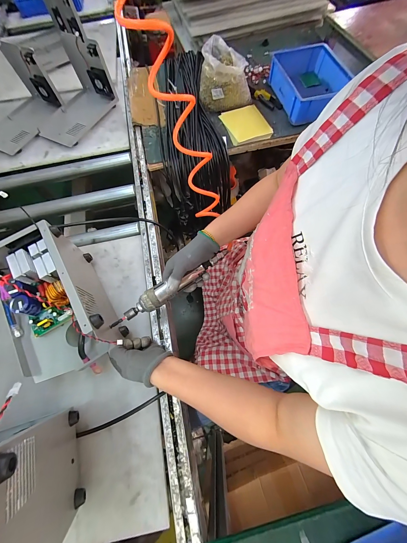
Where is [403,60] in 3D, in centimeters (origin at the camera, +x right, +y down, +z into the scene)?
(16.7, -17.7, 18.1)

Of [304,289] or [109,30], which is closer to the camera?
[304,289]

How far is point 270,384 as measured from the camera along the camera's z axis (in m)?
0.51

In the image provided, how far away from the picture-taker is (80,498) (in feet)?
1.19

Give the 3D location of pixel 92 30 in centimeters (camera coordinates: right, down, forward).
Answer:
(-55.9, -121.4, 108.8)

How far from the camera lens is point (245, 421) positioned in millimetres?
308

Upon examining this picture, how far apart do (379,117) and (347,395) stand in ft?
0.79

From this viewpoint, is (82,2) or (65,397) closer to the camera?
(65,397)

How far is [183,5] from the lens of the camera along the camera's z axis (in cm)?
84.9

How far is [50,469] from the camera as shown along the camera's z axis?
0.37 meters

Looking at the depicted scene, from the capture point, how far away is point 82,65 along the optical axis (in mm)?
785

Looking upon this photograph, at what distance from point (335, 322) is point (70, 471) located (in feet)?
1.64

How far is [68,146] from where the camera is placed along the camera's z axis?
0.74m

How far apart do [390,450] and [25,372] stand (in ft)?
1.75

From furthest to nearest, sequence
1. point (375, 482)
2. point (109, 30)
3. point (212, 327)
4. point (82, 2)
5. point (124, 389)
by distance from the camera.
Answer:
point (82, 2) → point (109, 30) → point (212, 327) → point (124, 389) → point (375, 482)

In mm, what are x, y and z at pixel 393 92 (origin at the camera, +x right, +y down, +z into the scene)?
(162, -152, 184)

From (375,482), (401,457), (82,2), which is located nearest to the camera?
(401,457)

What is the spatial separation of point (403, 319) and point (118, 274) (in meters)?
0.54

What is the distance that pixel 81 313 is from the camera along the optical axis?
1.150 feet

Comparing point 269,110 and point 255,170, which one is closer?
point 269,110

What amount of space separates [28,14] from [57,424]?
6.352ft

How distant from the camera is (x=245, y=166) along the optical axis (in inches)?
49.34

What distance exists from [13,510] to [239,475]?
0.65 m
